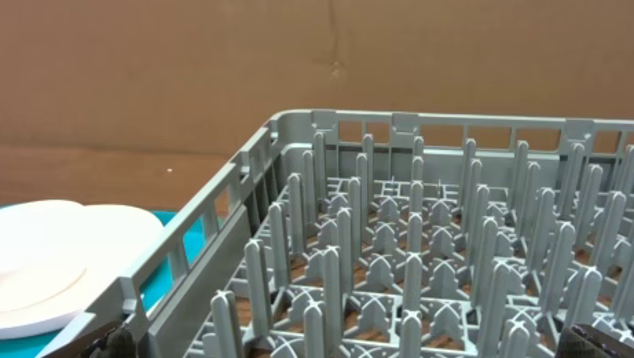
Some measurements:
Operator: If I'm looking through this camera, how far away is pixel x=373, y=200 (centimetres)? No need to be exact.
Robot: Pixel x=373, y=200 sits about 49 centimetres away.
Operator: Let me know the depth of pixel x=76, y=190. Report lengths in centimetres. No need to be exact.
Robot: It's 60 centimetres away.
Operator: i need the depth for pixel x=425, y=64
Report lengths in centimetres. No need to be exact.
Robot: About 55 centimetres.
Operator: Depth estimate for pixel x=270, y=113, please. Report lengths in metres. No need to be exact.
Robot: It's roughly 0.63 metres from the lens.
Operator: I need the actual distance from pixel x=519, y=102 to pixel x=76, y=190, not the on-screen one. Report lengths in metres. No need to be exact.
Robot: Around 0.58 metres, point to point.
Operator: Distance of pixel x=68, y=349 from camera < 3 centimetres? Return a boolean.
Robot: False
